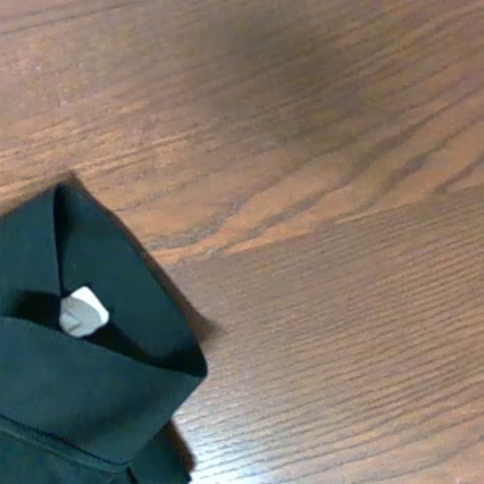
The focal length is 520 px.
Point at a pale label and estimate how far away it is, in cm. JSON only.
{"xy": [78, 311], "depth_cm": 31.5}
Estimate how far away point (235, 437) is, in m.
0.329
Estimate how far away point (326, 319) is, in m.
0.334
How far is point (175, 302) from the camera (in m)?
0.339
